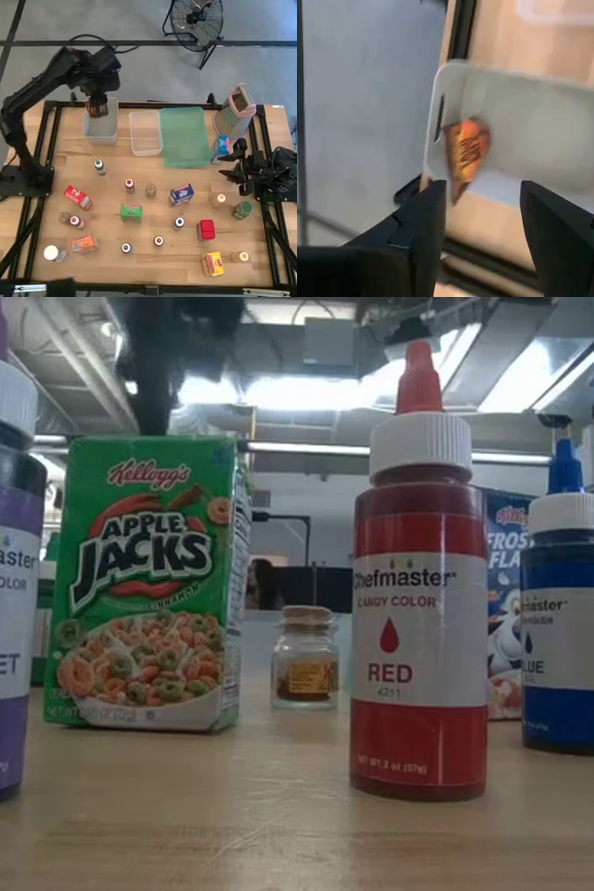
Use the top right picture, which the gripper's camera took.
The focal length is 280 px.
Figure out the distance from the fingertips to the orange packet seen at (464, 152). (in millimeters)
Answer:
199mm
